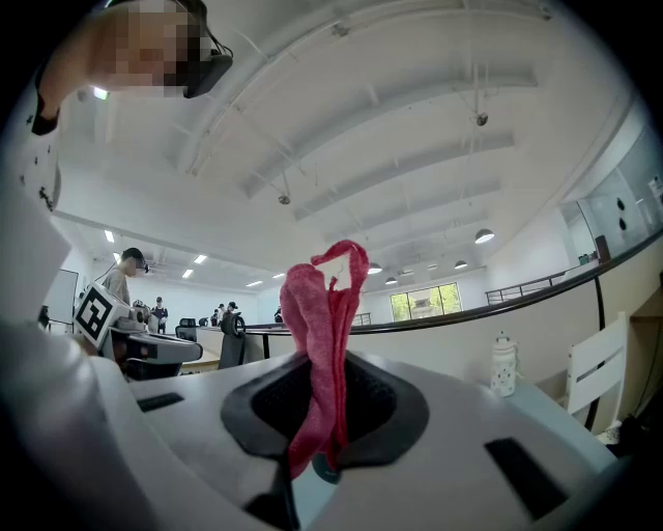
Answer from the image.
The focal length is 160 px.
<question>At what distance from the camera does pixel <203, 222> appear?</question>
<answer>Estimated at 86.3 inches.</answer>
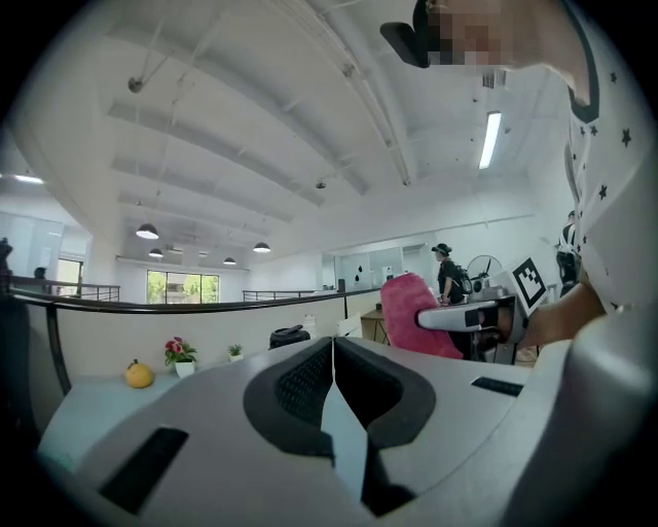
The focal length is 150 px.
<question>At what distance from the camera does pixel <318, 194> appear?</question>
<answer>Estimated at 170.8 inches.</answer>
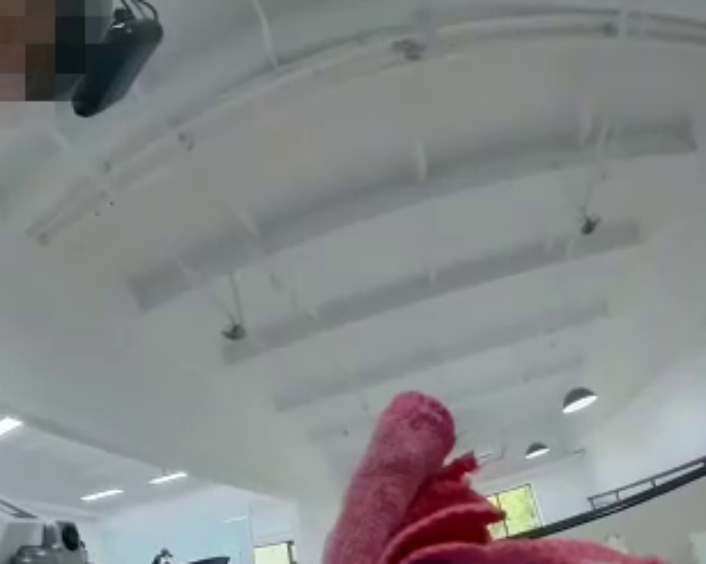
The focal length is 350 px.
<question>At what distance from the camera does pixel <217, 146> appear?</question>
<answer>Estimated at 93.4 inches.</answer>
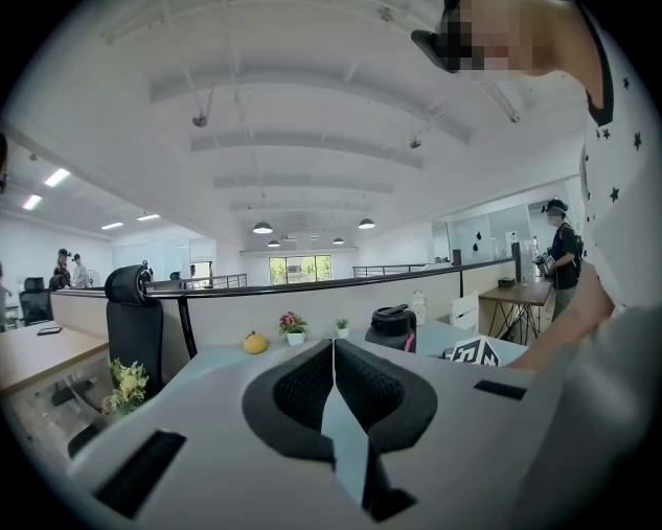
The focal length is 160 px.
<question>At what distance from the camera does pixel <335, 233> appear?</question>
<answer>Estimated at 270.1 inches.</answer>
